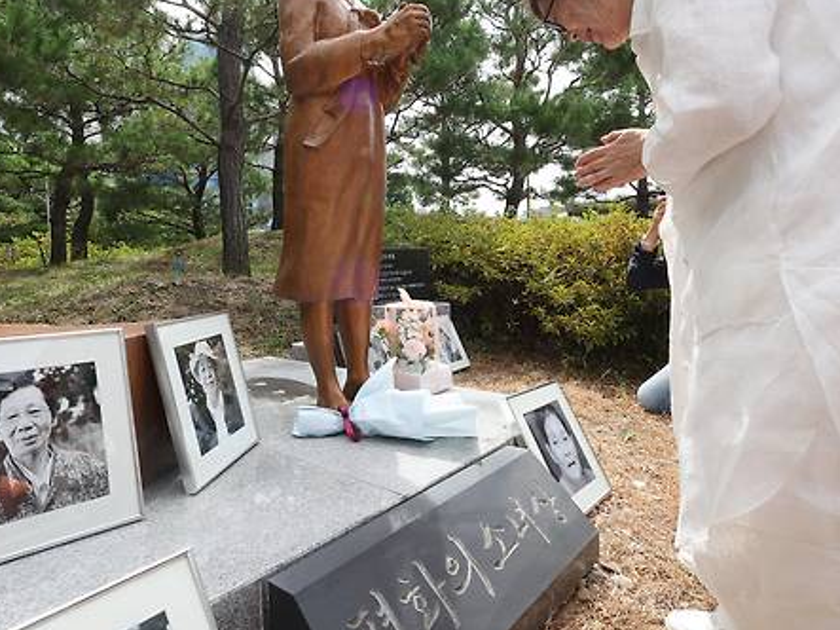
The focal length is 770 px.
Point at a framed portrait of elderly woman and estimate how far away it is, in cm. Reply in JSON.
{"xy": [12, 448], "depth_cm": 146.5}
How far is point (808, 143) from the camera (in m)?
1.285
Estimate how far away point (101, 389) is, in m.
1.584
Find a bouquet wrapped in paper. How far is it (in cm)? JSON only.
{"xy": [391, 414], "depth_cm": 209.0}
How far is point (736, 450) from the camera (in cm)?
129.5
